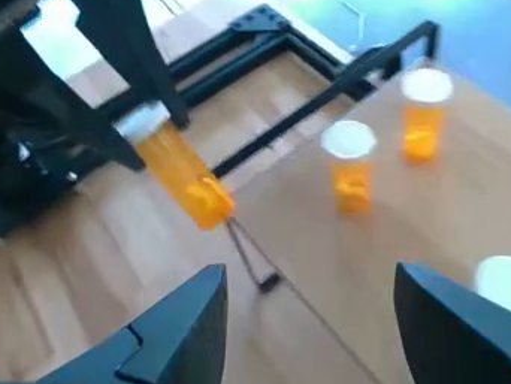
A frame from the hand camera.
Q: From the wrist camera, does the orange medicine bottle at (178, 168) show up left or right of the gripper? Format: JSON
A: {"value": "left"}
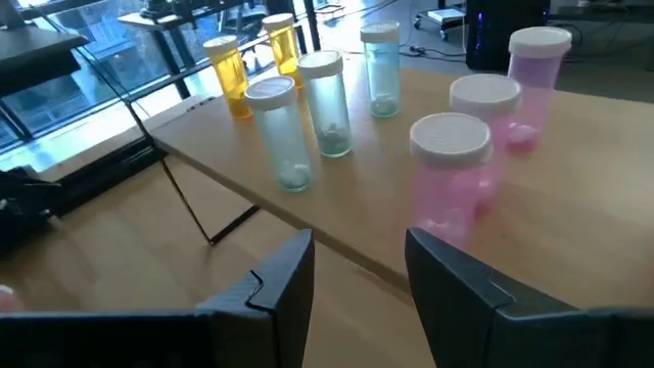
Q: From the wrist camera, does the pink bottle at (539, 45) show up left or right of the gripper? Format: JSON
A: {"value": "right"}
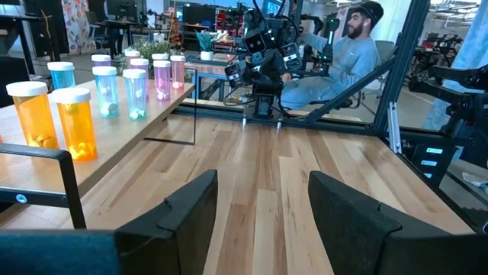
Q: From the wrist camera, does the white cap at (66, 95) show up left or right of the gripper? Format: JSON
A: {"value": "left"}
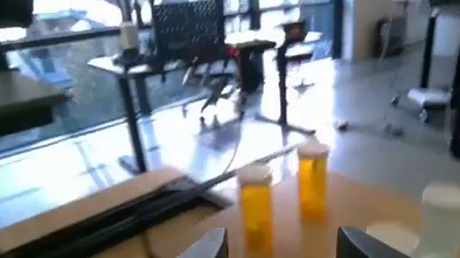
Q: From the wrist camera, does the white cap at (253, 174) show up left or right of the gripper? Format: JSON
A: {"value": "left"}
